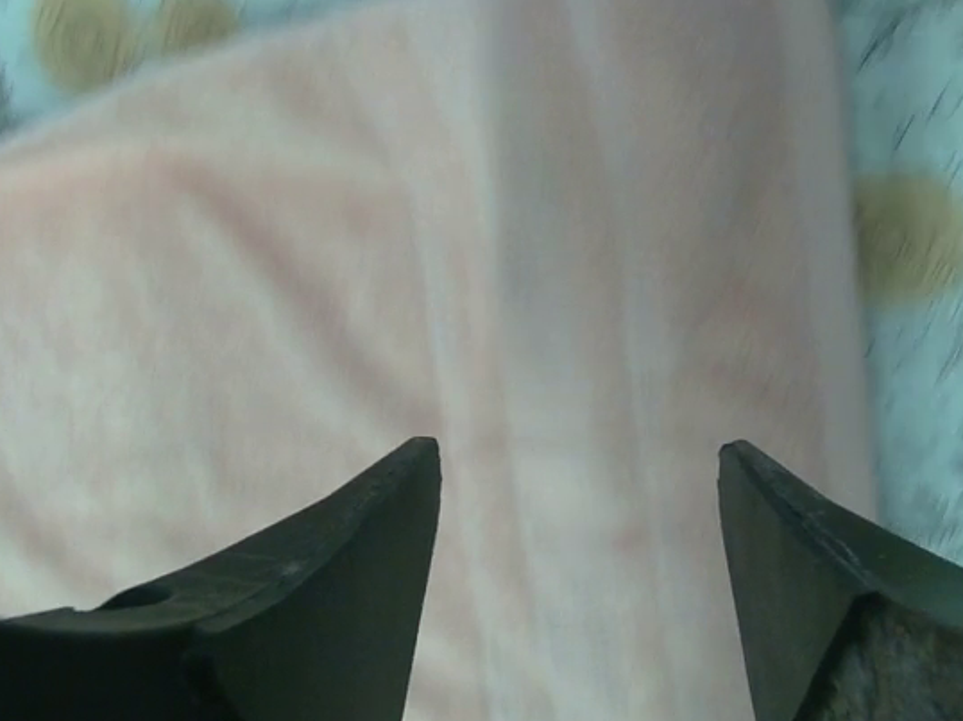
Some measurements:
What is the forward (approach-axis) distance from the jaw tips to the pink towel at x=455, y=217, in metres?
=> 0.105
Follow the gripper's pointing line: does it get within 0.02 meters of the pink towel? (yes/no)
=> No
